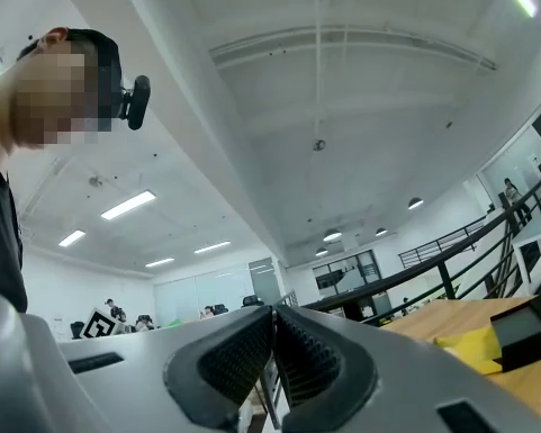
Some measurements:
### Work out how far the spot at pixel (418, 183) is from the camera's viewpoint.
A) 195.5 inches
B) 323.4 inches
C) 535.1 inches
A

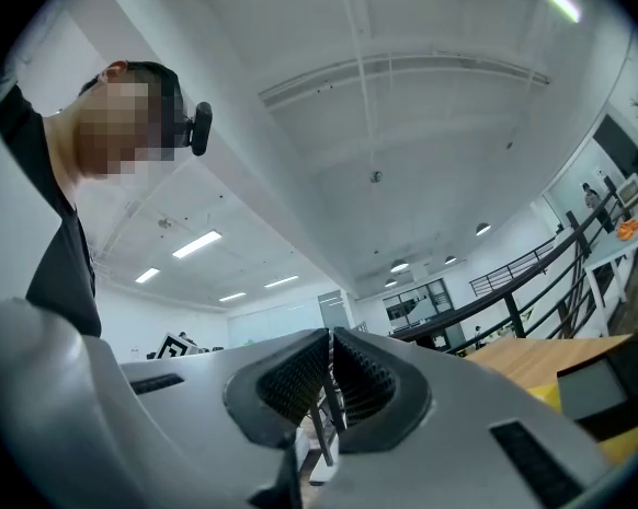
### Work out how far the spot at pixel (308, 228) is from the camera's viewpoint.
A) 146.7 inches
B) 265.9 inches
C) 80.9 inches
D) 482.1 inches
C

